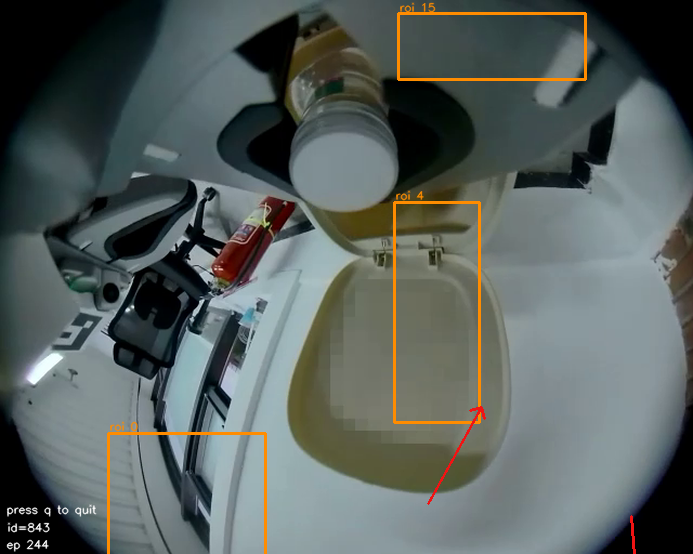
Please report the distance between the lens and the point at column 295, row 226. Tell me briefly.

Roughly 0.736 metres.

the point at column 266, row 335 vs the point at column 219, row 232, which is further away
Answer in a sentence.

It's the point at column 219, row 232.

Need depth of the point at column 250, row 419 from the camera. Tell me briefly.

About 0.304 metres from the camera.

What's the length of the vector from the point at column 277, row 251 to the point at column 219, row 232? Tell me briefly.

Around 0.648 metres, point to point.

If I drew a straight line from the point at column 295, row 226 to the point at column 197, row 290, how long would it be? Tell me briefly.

Just about 0.586 metres.

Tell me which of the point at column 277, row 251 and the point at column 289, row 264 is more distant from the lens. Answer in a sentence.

The point at column 277, row 251 is farther.

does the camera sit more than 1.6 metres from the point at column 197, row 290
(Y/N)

N.

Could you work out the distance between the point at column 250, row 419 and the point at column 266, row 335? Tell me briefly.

Around 0.231 metres.

